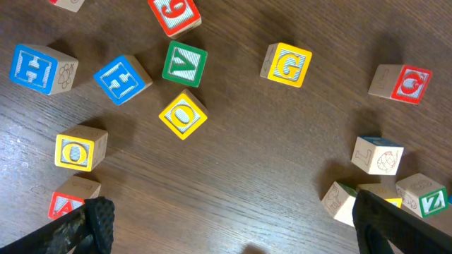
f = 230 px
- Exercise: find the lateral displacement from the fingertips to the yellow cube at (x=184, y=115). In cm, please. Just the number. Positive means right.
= -3
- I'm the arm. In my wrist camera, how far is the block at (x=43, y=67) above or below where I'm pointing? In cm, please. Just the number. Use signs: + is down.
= -4
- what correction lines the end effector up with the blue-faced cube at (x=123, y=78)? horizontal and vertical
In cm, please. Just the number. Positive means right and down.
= (-8, -3)
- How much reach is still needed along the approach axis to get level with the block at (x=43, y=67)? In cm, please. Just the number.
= 10
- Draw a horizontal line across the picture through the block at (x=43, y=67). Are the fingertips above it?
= no
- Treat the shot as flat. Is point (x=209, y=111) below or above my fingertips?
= above
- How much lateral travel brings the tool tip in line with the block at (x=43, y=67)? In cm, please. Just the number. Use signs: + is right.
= -14
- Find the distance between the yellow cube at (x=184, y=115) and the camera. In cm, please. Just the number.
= 19
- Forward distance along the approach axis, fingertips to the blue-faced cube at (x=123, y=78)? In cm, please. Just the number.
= 11
